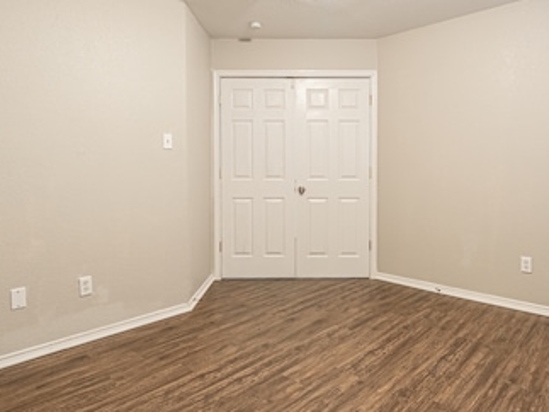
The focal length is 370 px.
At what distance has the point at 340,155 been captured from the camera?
3.85 m

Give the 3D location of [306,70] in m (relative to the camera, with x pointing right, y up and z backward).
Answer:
(0.36, 1.44, -3.71)

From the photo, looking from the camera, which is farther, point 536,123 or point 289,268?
point 289,268

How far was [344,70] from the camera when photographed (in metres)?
3.70

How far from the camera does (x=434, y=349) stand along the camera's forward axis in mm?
2377

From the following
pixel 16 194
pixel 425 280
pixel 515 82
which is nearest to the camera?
pixel 16 194

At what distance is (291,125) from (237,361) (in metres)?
2.37

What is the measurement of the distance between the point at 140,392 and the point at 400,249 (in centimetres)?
263

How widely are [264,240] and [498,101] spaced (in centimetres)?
260

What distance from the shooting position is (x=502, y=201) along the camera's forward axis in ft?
9.80

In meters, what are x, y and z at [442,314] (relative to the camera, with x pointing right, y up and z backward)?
(1.38, -0.85, -2.94)

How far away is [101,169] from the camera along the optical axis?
2.67m

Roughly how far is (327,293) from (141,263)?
165 cm

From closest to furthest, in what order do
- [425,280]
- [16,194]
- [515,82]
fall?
[16,194]
[515,82]
[425,280]

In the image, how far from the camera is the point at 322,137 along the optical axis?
151 inches

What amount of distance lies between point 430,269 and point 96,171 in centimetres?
301

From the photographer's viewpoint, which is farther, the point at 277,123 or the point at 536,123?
the point at 277,123

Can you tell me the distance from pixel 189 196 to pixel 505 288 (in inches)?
110

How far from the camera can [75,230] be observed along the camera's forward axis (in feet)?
8.53

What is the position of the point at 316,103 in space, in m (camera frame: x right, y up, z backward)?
(0.48, 1.11, -3.78)

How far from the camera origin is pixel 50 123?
7.96ft

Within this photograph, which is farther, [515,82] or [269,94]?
[269,94]

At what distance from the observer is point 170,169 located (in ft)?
9.92
